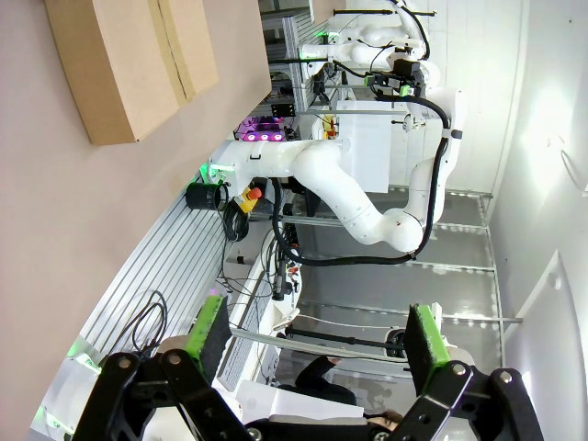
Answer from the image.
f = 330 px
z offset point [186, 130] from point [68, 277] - 26.3 centimetres
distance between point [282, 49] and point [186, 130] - 148.7 centimetres
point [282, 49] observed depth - 186.2 centimetres
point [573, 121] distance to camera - 200.6 centimetres
